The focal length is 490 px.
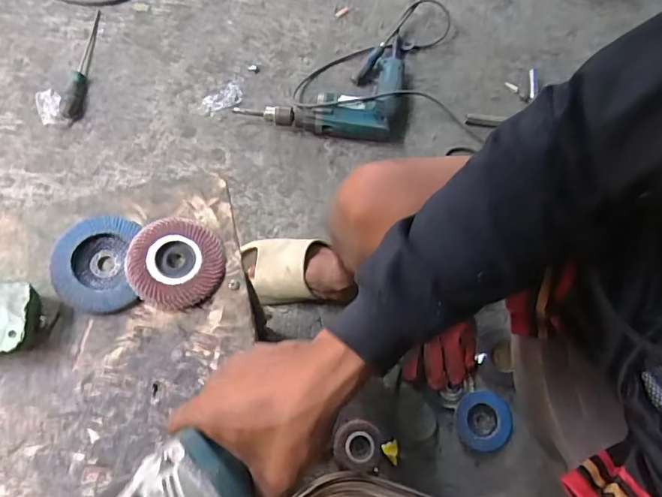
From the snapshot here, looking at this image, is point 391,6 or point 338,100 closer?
point 338,100

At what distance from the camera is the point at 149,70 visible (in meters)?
1.092

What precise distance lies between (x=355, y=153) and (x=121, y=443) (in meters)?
0.759

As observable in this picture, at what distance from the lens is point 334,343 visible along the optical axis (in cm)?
33.0

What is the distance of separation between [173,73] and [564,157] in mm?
979

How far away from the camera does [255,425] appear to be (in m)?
0.320

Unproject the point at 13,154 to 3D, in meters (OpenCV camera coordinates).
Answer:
(-0.656, -0.195, 1.012)

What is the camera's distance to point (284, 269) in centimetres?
87.0

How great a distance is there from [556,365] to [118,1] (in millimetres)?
1214

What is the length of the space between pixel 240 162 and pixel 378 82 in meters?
0.366

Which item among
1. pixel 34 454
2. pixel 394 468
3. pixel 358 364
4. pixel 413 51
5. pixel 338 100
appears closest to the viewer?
pixel 358 364

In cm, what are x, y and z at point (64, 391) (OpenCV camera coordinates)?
(-24.3, 13.0, 44.5)

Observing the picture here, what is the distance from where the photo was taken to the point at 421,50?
1.156 metres

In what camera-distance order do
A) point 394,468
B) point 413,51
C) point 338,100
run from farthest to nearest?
point 413,51 → point 338,100 → point 394,468

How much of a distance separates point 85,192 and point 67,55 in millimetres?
355

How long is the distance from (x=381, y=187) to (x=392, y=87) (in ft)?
2.510

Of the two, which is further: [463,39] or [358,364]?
[463,39]

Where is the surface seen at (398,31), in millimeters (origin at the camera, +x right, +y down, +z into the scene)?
(157, -506, 1144)

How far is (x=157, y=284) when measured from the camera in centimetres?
46.7

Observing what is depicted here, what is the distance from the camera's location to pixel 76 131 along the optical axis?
103.6cm

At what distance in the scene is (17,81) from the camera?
3.538ft

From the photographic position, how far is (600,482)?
0.492 metres

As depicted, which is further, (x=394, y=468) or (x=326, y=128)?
(x=326, y=128)
